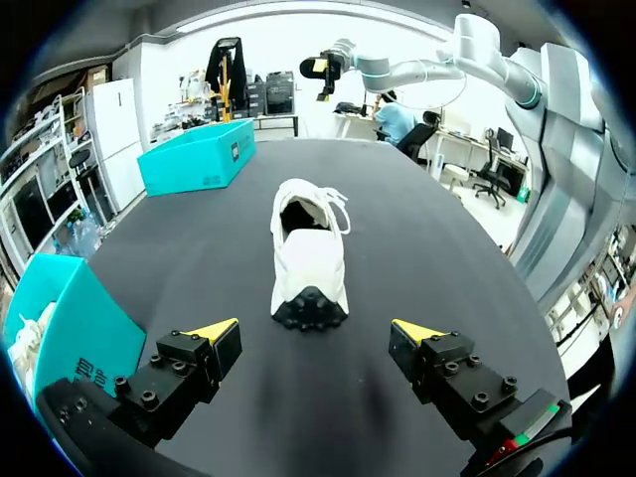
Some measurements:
(1) Say how far the surface at column 371, row 326 is from the shoe at column 308, row 252.
Solution: Roughly 13.0 cm.
(2) Say how far the surface at column 256, row 374 is from the surface at column 223, row 177.
Solution: Roughly 47.7 cm.
(3) Say how far the surface at column 332, row 274 is from the surface at column 309, row 233.
Solution: Roughly 4.3 cm.
(4) Say how far the surface at column 164, row 138 is from the surface at column 157, row 246.
Solution: Roughly 335.5 cm.
(5) Range to the shoe at column 308, row 252?
Solution: Roughly 17.5 cm.
(6) I need to know: is the surface at column 371, row 326 over 40 cm from the camera?
Solution: No.
(7) Depth order question: does the surface at column 157, row 246 come after the surface at column 164, row 138 going away from the camera?
Solution: No.
(8) From where this photo was taken, how far away is the surface at column 223, row 177?
Solution: Roughly 49.4 cm.
